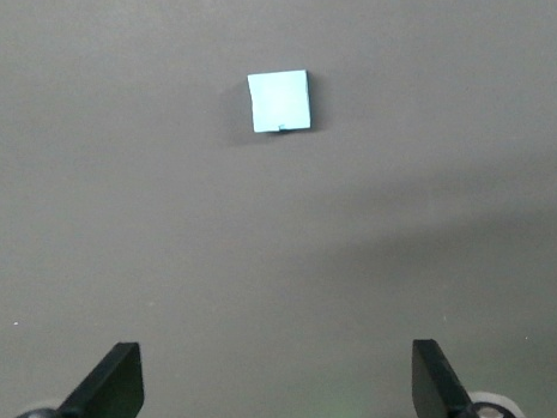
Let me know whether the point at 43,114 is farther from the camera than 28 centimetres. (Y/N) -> Y.
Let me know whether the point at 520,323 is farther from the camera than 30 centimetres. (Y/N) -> Y.
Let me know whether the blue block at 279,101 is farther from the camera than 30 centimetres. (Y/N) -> Y.
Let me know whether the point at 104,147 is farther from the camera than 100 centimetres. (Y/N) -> N.
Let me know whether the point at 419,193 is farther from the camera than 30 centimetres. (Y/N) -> Y.
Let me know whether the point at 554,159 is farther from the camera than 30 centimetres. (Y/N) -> Y.
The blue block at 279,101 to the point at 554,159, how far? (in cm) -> 34.2 centimetres.
